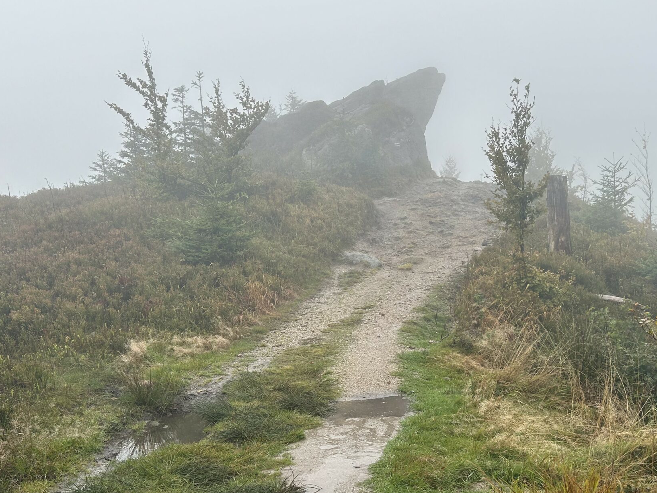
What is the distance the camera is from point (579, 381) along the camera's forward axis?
8100 millimetres

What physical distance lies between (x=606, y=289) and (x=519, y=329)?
7.80 meters

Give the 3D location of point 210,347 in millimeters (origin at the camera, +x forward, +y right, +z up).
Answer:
(11849, -2672, -2357)

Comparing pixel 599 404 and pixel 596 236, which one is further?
pixel 596 236

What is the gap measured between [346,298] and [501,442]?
35.8 ft

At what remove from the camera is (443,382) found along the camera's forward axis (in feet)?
28.9

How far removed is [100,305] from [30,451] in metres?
7.26

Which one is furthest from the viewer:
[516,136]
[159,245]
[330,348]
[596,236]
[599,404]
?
[596,236]

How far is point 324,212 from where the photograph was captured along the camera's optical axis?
25.4 m

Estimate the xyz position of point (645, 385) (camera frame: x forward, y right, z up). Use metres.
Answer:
(7.35, 5.16, -2.24)

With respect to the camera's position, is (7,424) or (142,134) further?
(142,134)

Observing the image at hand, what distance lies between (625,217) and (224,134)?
23222mm

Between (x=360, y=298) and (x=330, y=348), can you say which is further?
(x=360, y=298)

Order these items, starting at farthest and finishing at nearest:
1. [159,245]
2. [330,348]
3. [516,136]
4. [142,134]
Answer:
[142,134]
[159,245]
[516,136]
[330,348]

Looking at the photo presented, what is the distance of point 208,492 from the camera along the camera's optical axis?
515 cm

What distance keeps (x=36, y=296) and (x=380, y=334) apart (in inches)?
345

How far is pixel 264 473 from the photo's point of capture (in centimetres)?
566

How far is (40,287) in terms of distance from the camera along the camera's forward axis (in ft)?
48.6

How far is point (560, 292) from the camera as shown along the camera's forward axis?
13.9 m

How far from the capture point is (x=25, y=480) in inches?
240

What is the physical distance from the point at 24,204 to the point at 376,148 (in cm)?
2248

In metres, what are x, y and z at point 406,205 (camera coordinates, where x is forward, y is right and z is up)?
(32.02, 5.07, 2.57)

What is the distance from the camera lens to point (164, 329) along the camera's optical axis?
12447 mm
